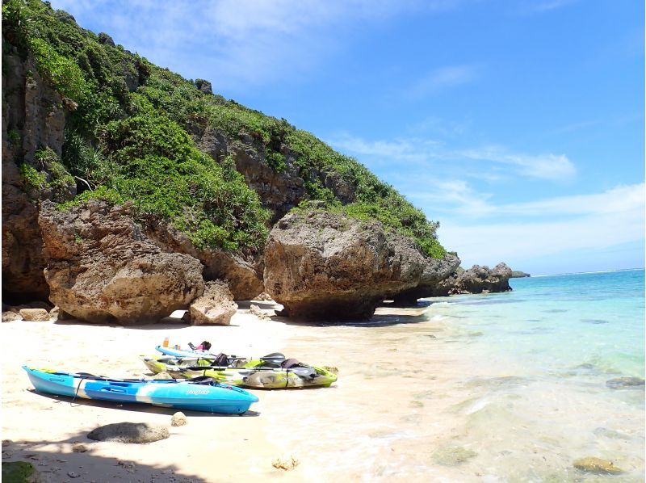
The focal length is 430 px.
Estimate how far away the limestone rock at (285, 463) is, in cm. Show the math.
Endpoints: (272, 467), (299, 461)
True size ≈ 30.3 cm
Size in pixels = √((299 - 272)² + (467 - 461)²) = 28 px
Distance = focal length × true size / size in pixels = 430 × 30.3 / 28 = 465.3 cm
